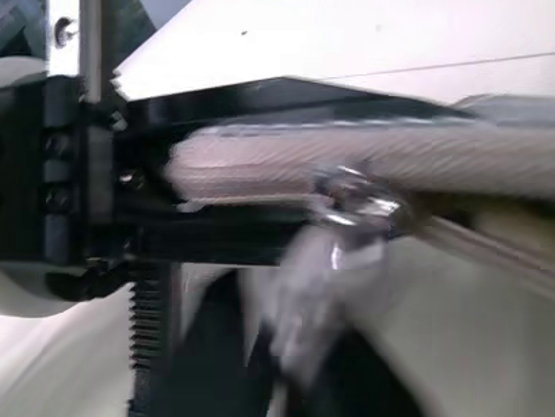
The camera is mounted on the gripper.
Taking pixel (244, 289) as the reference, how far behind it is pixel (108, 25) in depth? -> 22 millimetres
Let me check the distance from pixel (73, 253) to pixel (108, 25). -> 43 millimetres
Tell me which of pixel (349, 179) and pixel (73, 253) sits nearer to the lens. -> pixel (349, 179)
